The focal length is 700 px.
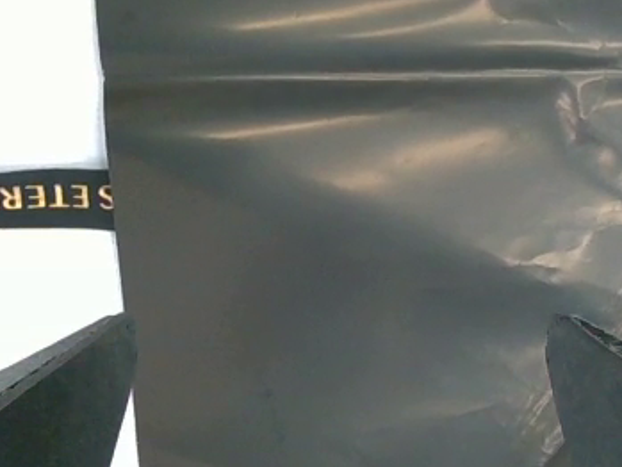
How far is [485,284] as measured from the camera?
12.23 inches

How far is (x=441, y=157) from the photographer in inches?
11.44

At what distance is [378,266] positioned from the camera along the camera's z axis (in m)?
0.301

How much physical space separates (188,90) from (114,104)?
0.090 ft

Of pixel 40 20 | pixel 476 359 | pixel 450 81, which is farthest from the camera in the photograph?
pixel 476 359

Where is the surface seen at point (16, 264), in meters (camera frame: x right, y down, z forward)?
(-0.116, 0.013, 0.282)

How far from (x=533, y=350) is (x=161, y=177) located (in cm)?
18.7

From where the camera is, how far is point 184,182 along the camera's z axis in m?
0.279

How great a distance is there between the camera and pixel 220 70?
268 mm

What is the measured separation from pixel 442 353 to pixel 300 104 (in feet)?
0.429

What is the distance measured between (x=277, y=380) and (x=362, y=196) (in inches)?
3.57

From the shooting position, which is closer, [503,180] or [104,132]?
[104,132]

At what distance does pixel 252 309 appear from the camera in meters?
0.299

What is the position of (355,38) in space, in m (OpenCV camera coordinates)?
(0.017, -0.075, 0.271)

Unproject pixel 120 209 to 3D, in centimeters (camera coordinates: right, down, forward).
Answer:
(-7.4, -0.9, 27.8)

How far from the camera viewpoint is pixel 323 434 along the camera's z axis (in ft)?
1.057

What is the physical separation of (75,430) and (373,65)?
196 millimetres

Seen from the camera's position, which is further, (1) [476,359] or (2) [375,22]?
(1) [476,359]

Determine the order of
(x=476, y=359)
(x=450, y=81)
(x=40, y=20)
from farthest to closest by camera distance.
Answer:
1. (x=476, y=359)
2. (x=450, y=81)
3. (x=40, y=20)

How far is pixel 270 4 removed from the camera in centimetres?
26.3

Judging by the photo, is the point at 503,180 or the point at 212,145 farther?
the point at 503,180

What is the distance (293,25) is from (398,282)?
11.6 centimetres

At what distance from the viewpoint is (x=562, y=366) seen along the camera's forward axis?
0.136 metres
